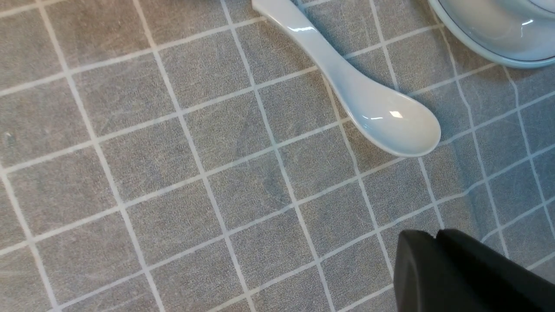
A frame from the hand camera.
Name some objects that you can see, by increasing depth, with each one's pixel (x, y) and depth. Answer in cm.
1. white ceramic spoon: [395, 122], 25.6 cm
2. white bowl: [518, 34], 28.1 cm

